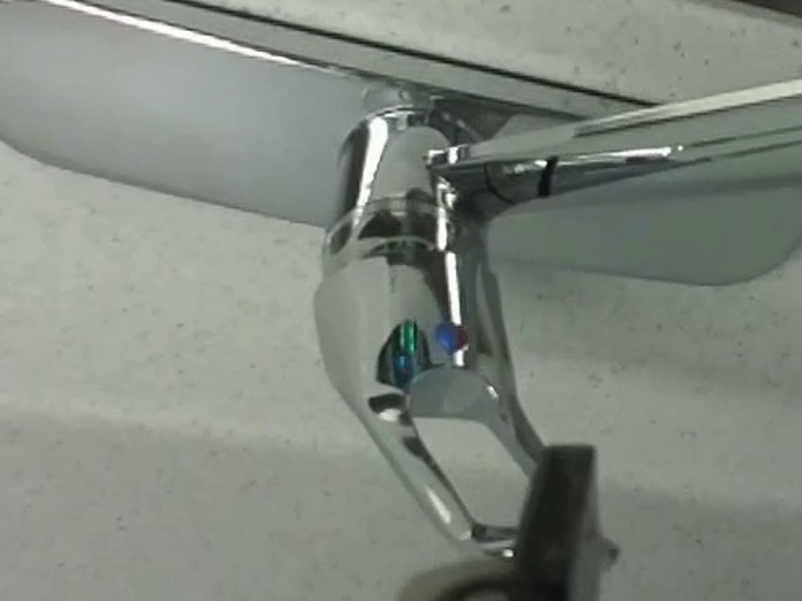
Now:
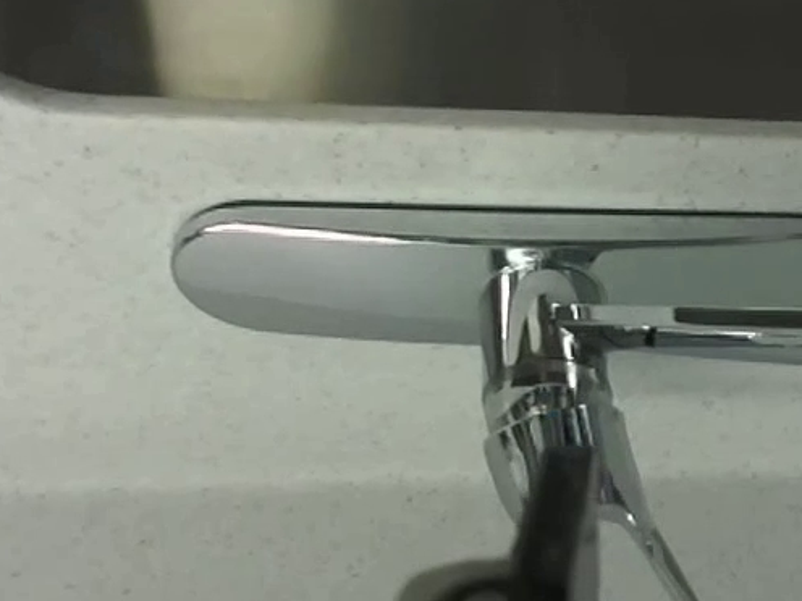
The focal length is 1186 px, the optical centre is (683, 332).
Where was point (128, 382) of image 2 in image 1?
out of view
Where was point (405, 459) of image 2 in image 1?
[216, 403]
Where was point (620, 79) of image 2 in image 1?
out of view
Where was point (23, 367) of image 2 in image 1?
out of view
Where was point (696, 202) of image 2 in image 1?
[618, 82]
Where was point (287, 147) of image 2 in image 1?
out of view
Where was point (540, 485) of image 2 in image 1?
on the gripper
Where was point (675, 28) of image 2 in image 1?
out of view
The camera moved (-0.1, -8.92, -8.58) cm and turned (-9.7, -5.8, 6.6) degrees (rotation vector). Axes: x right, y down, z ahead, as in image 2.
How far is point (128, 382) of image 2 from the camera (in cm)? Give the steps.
Match in image 1: out of view, so can't triangulate
Depth ~ 46.7 cm
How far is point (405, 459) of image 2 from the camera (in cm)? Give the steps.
Match in image 1: (216, 403)
Lens distortion: small
With the camera's turn undone = (216, 403) rotated by (9.7, 5.8, -6.6) degrees = (349, 248)
Parallax in y = 248 - 459 = -211 px
Pixels from centre = 248 - 332 = -84 px
Depth = (focal length * move down - pixels from centre * move ahead) / parallax = (1186 * (-8.92) - (-84) * (-8.58)) / (-211) = (-10579.12 - 720.72) / (-211) = -11299.84 / (-211) = 53.6 cm
